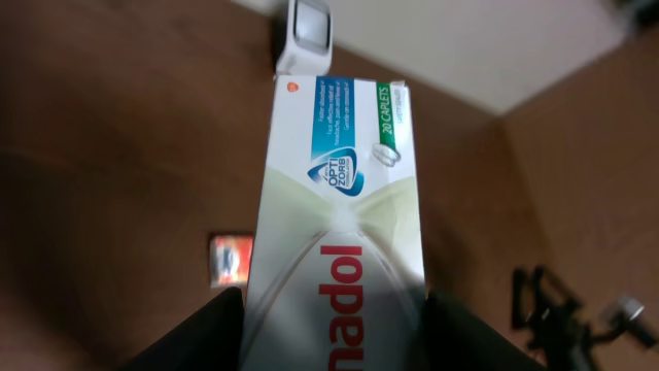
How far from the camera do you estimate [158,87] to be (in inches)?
17.26

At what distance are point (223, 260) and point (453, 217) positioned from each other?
0.524m

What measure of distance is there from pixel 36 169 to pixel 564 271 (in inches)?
45.49

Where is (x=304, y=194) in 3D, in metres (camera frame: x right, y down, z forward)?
(-0.008, 0.002, 0.101)

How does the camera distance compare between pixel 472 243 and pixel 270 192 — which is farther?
pixel 472 243

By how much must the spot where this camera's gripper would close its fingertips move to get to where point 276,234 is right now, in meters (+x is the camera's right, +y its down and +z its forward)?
(-0.015, -0.020, 0.000)

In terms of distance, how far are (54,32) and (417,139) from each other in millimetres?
646

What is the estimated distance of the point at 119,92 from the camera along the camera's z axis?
407 mm

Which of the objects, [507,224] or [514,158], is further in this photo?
[514,158]

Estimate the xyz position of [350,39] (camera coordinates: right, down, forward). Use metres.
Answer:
(0.039, -0.309, 0.704)

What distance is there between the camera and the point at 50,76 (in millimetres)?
368

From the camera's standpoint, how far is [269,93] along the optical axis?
1.805ft

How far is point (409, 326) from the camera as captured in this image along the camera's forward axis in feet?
0.290

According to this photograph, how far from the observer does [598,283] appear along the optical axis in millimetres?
874

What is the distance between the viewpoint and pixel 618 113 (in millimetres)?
872

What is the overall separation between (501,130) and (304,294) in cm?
115.8

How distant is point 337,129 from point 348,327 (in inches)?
2.41

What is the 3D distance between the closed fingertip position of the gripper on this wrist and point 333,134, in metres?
0.053

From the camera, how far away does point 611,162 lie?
0.875 m

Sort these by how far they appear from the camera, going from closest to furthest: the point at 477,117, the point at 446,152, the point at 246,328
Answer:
the point at 246,328 → the point at 446,152 → the point at 477,117

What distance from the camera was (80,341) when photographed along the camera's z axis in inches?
11.86

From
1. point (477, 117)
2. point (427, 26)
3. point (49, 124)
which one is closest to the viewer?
point (49, 124)

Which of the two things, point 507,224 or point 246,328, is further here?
point 507,224

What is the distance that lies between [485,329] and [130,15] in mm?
560

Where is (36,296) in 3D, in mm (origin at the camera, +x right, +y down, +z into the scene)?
(-264, 98, 296)

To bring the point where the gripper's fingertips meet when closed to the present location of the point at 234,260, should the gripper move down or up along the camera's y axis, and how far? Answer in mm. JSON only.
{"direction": "down", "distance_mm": 51}

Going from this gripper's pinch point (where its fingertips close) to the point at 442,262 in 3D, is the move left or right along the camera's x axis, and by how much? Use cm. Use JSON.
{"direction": "right", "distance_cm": 21.5}
